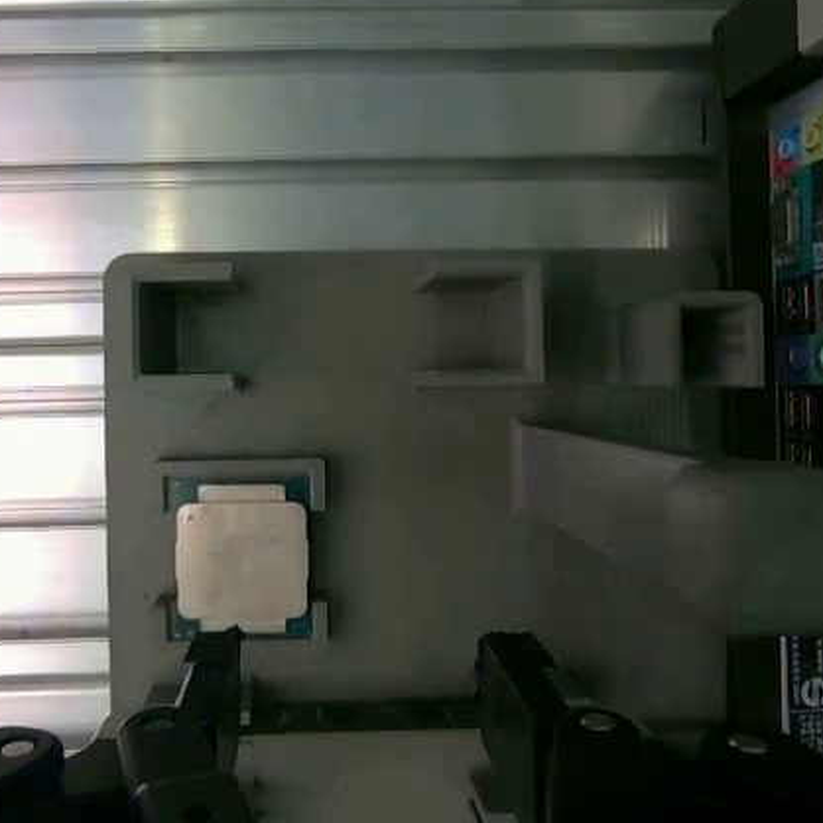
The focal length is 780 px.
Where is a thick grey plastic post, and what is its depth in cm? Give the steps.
Position in the image: (753, 542)
Endpoints: (673, 596), (694, 458)
Size in pixels = sqrt((694 - 673)**2 + (596 - 458)**2) = 140 px
Actual size ~ 2.6 cm
Depth = focal length * actual size / size in pixels = 780 * 2.6 / 140 = 14.5 cm
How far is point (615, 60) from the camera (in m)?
0.280
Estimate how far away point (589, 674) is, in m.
0.273
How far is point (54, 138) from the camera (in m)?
0.272
